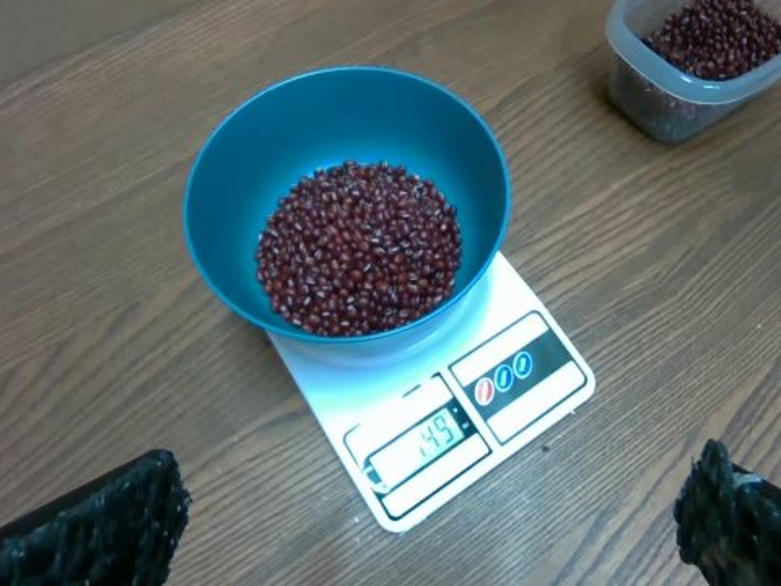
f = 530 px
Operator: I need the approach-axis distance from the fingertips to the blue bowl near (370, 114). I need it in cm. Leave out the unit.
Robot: 27.1
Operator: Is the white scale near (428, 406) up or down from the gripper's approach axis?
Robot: down
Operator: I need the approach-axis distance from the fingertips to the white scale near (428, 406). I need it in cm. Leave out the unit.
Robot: 17.8
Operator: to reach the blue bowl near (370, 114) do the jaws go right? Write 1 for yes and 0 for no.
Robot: 0
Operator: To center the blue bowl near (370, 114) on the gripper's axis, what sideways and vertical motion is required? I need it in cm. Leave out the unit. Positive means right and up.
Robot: (-4.5, 2.9)
